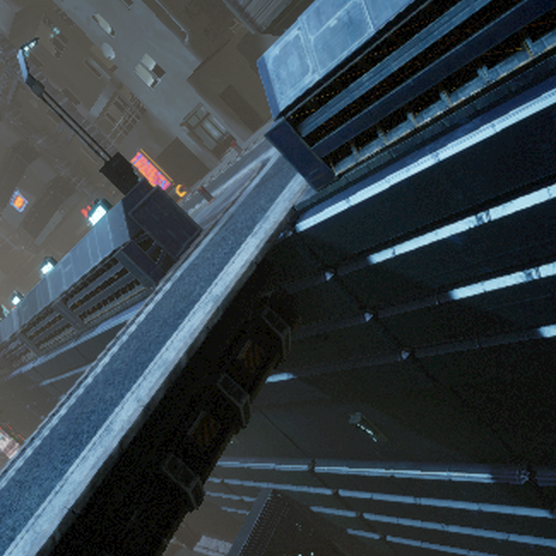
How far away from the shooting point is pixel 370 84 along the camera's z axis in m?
6.36

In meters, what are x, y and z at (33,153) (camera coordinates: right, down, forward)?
(-15.08, -7.77, 32.06)

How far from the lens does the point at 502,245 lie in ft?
21.7

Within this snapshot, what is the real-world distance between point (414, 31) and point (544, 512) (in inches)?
350

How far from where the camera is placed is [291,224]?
8533mm

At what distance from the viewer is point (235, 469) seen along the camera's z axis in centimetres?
1803

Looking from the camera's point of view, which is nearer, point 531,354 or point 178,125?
point 531,354

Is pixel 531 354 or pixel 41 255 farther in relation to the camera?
pixel 41 255

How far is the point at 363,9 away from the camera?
599 centimetres

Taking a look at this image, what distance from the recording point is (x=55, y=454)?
7960 millimetres

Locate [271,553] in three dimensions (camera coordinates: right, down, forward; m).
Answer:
(-0.28, 7.77, 16.98)

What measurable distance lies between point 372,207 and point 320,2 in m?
2.68

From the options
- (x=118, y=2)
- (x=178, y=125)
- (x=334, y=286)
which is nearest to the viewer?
(x=334, y=286)

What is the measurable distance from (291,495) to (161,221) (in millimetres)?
9071

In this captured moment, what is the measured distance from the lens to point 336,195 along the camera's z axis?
7865 mm

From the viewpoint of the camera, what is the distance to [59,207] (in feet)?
110

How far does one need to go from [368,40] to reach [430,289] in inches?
140

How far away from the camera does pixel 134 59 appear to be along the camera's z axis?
25.0 metres

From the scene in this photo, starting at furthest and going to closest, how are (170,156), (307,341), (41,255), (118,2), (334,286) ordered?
(41,255), (170,156), (118,2), (307,341), (334,286)

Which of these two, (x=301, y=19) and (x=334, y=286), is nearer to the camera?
(x=301, y=19)

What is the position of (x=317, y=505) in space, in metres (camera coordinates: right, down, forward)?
(1.03, 6.23, 16.43)

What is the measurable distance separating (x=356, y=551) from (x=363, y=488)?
5.50m

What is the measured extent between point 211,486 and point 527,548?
1191cm
